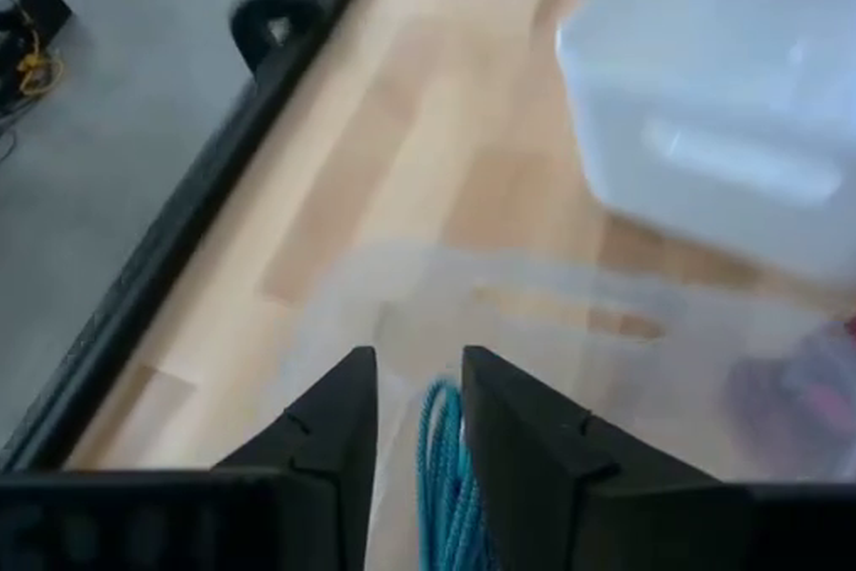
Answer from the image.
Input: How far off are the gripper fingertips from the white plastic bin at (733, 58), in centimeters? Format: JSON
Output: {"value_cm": 26.3}
